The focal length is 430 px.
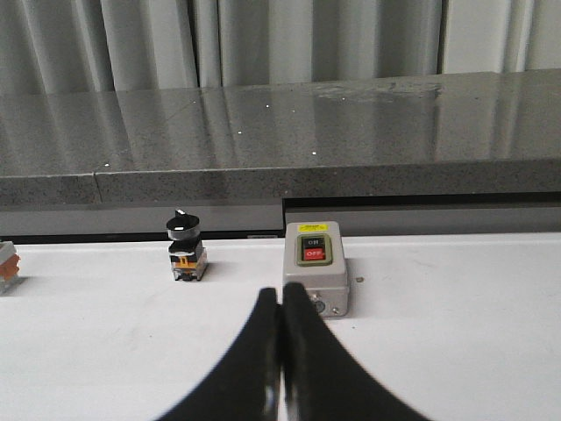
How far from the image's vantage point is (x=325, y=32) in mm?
1062

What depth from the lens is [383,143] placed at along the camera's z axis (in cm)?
55.7

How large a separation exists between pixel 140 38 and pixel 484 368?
1.05 m

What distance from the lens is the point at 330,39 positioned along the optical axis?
3.530 ft

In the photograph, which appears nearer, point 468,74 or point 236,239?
point 236,239

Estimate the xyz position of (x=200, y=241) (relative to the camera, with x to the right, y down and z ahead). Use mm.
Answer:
(-83, 44, 460)

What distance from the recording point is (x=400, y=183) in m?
0.49

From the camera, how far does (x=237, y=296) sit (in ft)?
1.42

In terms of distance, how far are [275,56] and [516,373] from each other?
3.061 ft

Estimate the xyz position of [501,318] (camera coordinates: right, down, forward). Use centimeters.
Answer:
(19.6, 10.3, 38.1)

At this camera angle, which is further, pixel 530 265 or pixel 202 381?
pixel 530 265

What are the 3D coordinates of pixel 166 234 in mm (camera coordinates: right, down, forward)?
(-142, 44, 553)

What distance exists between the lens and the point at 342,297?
38.4cm

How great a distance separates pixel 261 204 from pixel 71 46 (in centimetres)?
86.4

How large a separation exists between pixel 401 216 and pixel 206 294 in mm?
248

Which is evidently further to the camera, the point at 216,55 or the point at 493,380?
the point at 216,55

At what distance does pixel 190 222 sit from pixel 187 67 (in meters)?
0.73

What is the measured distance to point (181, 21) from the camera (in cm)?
102.3

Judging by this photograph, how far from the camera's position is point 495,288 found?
0.42 m

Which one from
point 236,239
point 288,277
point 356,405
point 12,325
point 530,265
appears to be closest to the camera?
point 356,405

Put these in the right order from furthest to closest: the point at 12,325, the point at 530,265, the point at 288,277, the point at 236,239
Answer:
the point at 236,239
the point at 530,265
the point at 12,325
the point at 288,277

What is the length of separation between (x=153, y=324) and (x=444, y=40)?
37.12 inches

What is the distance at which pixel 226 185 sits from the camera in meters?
0.51
